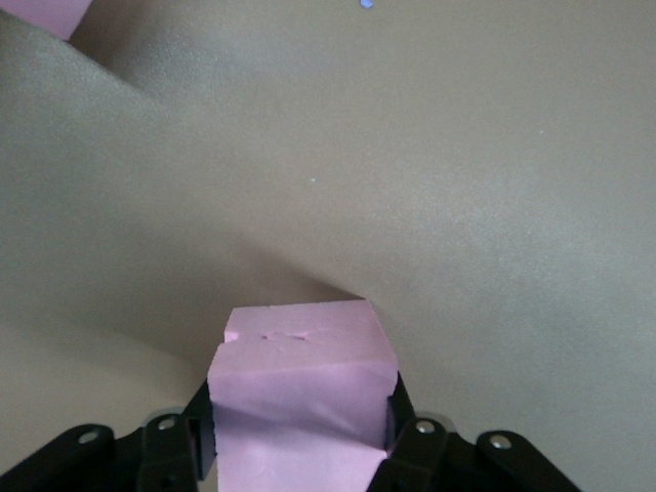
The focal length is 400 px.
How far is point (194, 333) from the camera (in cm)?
18.2
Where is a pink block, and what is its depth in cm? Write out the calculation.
Location: (301, 378)
Edges: (210, 396), (387, 396)
Span in pixels = 387 − 210 = 177 px
Physical span ≈ 5.6 cm
Depth = focal length × physical span / span in pixels = 400 × 5.6 / 177 = 12.7 cm
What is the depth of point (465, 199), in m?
0.178
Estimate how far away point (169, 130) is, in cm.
16.3
